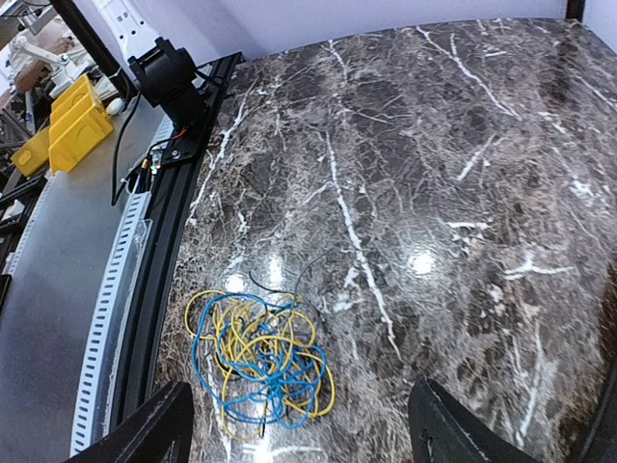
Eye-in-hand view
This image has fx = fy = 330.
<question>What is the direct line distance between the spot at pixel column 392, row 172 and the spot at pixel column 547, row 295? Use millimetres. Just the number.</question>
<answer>199</answer>
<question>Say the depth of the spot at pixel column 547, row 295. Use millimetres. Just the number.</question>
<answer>224</answer>
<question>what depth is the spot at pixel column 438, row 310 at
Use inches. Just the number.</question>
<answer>10.0</answer>
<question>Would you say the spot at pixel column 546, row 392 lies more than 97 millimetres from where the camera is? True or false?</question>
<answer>True.</answer>
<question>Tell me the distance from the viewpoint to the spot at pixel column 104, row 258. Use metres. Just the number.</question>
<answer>0.411</answer>
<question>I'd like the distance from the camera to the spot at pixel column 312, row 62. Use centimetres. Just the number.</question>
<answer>50.4</answer>
